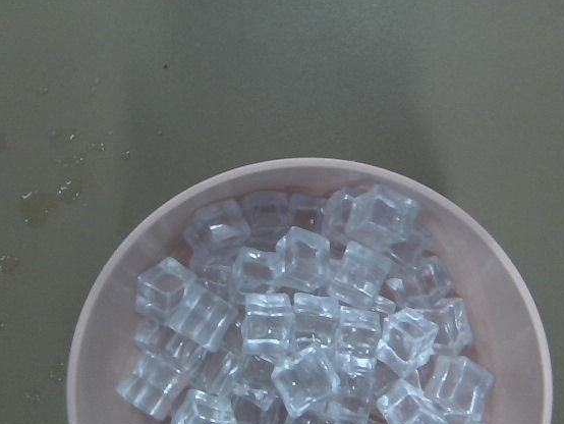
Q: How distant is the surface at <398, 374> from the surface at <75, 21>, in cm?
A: Somewhere around 27 cm.
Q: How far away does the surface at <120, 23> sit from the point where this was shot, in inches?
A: About 11 in from the camera.
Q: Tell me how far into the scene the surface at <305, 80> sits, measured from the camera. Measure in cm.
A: The surface at <305, 80> sits about 28 cm away.
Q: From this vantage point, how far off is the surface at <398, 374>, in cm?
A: The camera is 23 cm from the surface at <398, 374>.
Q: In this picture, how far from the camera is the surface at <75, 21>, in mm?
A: Around 281 mm.
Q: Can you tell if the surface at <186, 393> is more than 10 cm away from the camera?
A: yes
